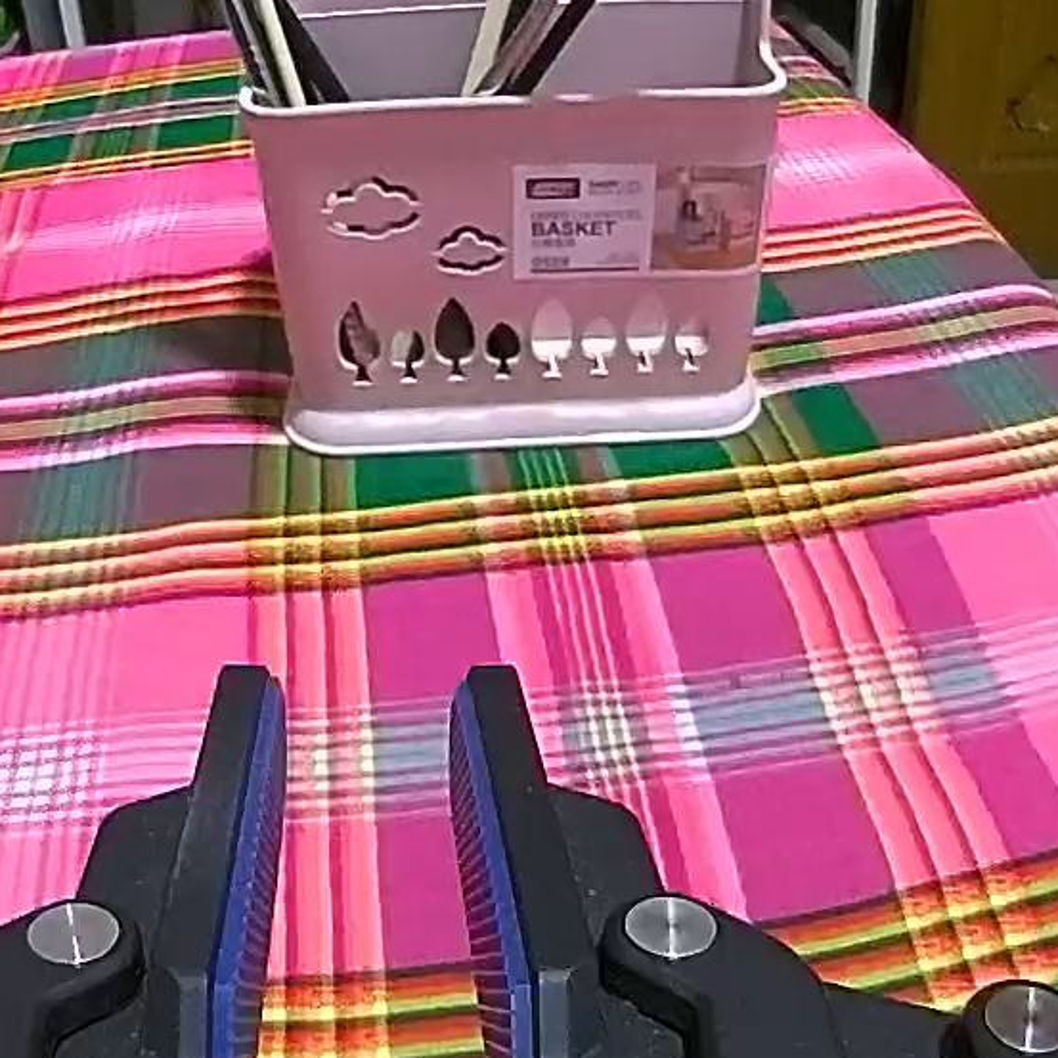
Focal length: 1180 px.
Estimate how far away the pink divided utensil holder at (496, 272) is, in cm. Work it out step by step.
True size ~ 14.0 cm
Edge pixels: (262, 191), (772, 168)
Size in pixels = sqrt((772 - 262)**2 + (191 - 168)**2) = 511 px
Depth = focal length * true size / size in pixels = 1180 * 14.0 / 511 = 32.3 cm
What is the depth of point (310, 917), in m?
0.234
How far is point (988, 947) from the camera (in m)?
0.204
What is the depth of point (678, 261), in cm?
32.1
